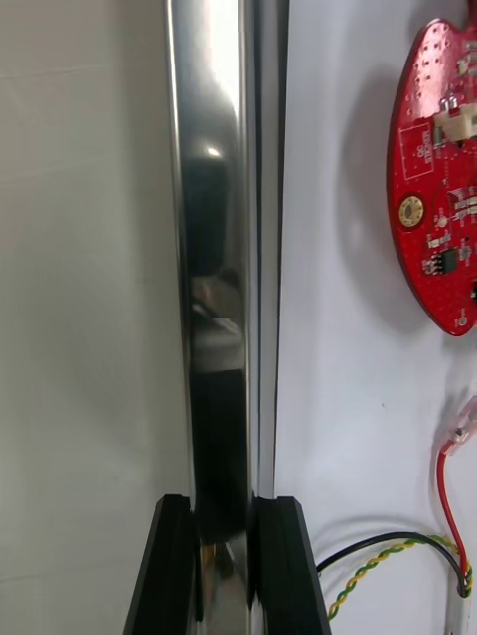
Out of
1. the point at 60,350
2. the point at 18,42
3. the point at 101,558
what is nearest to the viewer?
the point at 18,42

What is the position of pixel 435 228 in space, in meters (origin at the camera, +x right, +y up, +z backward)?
(0.044, 0.019, -0.082)

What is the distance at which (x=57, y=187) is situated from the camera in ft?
0.274

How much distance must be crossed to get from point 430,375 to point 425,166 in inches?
2.36

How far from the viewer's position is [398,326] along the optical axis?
0.343 feet

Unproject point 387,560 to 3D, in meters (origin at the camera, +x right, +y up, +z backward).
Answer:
(0.053, -0.083, -0.132)

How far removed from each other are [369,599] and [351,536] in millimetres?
32

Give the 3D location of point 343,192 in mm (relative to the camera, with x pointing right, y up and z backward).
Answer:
(26, 29, -91)

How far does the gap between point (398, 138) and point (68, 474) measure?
114 millimetres

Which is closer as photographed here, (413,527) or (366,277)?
(366,277)

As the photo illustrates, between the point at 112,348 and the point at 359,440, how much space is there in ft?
0.244

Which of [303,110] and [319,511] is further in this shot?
[319,511]

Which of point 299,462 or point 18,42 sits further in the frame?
point 299,462

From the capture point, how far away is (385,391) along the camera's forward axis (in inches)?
4.34

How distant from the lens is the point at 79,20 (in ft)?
0.244

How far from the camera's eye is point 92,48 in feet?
0.249

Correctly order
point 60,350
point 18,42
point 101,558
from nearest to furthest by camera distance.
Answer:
point 18,42 < point 60,350 < point 101,558

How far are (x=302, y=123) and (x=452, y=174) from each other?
3.3cm

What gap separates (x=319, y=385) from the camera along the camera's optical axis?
0.107m

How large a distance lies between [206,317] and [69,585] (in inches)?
4.31

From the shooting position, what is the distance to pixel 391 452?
11.7cm

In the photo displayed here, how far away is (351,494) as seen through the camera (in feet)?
0.394

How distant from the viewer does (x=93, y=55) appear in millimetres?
76
